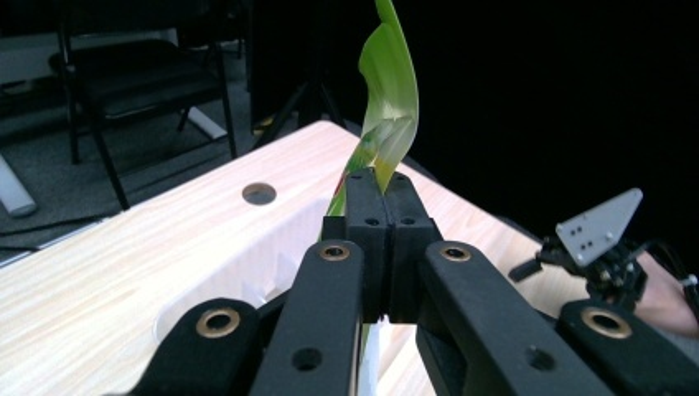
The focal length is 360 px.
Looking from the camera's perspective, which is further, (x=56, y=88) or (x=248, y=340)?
(x=56, y=88)

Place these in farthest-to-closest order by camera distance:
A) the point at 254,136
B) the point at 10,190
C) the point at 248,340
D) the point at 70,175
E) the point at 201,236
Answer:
the point at 254,136, the point at 70,175, the point at 10,190, the point at 201,236, the point at 248,340

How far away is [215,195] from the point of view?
0.506 meters

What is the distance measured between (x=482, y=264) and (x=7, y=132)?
1.910 m

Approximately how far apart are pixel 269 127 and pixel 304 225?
1.161m

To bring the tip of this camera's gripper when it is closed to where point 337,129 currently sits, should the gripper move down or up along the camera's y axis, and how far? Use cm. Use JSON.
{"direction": "up", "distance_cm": 13.9}

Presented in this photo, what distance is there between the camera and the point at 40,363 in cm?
31.9

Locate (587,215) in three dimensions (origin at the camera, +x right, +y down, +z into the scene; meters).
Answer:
(0.245, 0.018, 0.365)

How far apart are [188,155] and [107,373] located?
4.143 feet

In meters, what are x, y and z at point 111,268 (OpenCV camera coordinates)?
(-0.266, 0.078, 0.397)

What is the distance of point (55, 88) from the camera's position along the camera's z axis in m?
1.642

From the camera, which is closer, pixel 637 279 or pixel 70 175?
pixel 637 279

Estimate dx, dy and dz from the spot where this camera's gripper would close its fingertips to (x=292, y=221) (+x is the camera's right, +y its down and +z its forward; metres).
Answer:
(-0.070, 0.018, 0.265)

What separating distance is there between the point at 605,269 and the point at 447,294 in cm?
37.2

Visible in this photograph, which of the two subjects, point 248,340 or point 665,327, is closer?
point 248,340

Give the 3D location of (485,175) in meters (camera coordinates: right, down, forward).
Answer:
(0.413, -0.068, 1.085)

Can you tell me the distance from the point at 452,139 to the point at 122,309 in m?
0.974

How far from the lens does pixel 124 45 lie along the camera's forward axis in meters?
1.170

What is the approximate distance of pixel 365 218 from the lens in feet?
0.286

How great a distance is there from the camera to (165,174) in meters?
1.364

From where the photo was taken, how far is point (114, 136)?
57.73 inches

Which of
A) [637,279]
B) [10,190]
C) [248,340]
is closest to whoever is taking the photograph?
[248,340]

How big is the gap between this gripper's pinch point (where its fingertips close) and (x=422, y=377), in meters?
0.321

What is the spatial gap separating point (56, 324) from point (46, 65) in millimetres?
1331

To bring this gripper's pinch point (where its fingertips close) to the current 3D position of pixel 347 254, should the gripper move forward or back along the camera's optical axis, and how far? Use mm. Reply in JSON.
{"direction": "back", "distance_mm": 38}

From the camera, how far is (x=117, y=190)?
3.484 ft

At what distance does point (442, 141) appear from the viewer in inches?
44.80
